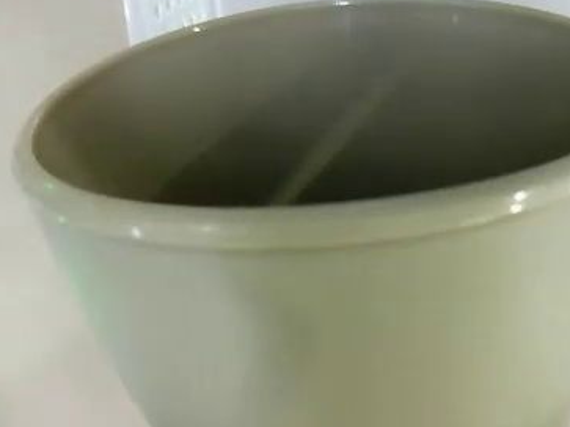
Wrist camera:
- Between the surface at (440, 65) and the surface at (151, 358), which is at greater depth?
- The surface at (440, 65) is farther.
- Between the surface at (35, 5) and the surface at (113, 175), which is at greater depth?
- The surface at (35, 5) is farther.
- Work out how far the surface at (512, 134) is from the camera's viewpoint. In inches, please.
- Looks like 3.9 inches.
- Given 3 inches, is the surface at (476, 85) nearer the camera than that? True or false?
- false
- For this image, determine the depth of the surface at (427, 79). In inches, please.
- Roughly 4.2 inches from the viewpoint.
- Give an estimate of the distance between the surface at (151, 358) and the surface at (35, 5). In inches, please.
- Around 11.6 inches.
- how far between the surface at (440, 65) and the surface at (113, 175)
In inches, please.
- approx 2.5 inches
